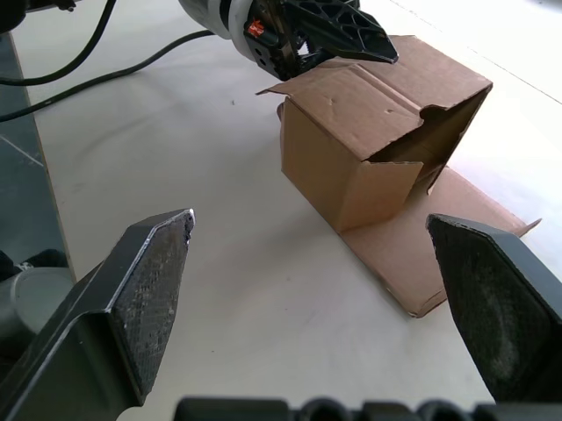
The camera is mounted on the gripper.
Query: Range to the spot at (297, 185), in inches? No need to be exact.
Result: 9 inches.
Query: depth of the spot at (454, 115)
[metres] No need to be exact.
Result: 0.21 metres.
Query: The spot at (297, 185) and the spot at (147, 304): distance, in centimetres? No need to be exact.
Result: 18 centimetres.
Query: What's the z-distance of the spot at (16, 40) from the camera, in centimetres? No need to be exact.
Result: 37 centimetres.
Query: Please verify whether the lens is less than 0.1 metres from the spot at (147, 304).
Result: Yes.
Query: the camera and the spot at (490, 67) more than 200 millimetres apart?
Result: Yes.
